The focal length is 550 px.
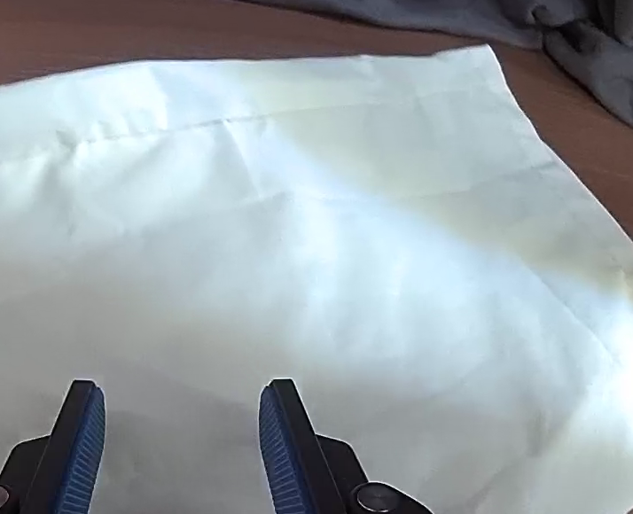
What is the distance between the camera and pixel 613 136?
30.2 centimetres

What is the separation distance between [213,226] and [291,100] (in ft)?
0.24

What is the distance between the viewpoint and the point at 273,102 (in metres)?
0.22

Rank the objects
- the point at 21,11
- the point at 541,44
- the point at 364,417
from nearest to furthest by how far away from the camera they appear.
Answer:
1. the point at 364,417
2. the point at 21,11
3. the point at 541,44

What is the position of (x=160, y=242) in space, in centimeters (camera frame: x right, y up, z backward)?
(-5.1, 0.5, -17.7)

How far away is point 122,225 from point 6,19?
0.636ft

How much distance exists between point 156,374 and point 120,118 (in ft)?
0.34

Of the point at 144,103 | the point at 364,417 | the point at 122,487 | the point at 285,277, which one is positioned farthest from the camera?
the point at 144,103

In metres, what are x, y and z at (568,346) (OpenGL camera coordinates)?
(0.091, -0.031, -0.179)

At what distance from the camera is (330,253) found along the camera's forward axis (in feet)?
0.61

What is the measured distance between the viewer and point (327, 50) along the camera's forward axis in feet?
0.94

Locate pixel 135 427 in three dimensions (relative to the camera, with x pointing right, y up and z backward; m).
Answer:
(-0.048, -0.047, -0.140)

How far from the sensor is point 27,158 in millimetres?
183

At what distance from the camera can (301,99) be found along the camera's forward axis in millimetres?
228

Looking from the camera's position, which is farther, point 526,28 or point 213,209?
point 526,28

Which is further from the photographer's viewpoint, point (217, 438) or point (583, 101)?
point (583, 101)

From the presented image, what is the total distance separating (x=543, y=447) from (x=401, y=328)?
6.1cm

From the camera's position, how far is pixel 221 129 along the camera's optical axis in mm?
209

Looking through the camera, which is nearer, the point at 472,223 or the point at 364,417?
the point at 364,417

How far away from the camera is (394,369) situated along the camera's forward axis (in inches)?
6.53

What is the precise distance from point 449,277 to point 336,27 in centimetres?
18.2

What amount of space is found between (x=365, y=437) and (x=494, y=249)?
3.69 inches

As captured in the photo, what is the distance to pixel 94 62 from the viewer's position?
247mm
